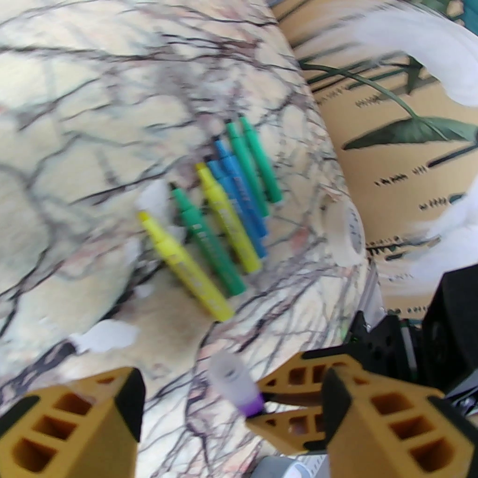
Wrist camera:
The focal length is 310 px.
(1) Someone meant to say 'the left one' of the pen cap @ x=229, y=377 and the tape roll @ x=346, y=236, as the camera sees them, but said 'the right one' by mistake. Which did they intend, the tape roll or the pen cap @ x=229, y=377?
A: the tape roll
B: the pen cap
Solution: B
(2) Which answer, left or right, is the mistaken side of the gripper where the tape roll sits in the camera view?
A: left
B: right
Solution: A
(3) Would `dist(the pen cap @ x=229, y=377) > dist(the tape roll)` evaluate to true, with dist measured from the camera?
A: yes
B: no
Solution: B
